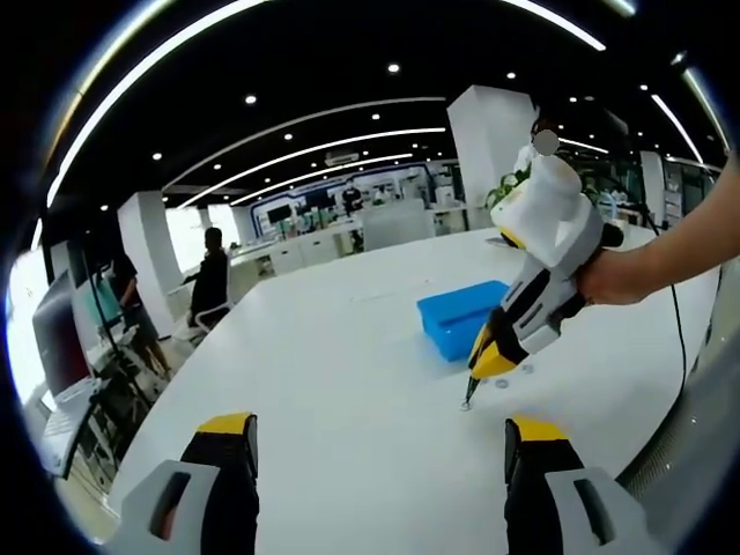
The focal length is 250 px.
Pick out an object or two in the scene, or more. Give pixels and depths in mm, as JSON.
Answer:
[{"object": "washers", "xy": [502, 383], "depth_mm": 273}]

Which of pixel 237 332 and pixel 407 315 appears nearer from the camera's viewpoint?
pixel 407 315

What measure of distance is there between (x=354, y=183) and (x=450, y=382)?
528.3 cm

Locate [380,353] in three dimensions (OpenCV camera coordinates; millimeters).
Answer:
(-5, 86, 394)

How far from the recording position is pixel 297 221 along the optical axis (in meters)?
4.767

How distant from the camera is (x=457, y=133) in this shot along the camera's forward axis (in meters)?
2.982

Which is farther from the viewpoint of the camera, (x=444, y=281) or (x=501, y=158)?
(x=501, y=158)

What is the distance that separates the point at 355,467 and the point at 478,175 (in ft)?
11.972

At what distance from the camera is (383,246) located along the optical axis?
1.720 m

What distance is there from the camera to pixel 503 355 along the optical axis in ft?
0.621

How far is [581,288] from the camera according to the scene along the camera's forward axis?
0.139 meters

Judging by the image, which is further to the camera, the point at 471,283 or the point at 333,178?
the point at 333,178

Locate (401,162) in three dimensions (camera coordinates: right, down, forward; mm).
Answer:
(399, -3060, 4796)

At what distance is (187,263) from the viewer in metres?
3.707

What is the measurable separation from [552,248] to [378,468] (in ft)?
0.812

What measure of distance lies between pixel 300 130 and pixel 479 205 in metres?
3.271

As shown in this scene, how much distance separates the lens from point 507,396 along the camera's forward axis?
0.251 m

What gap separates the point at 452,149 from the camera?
4.613 metres
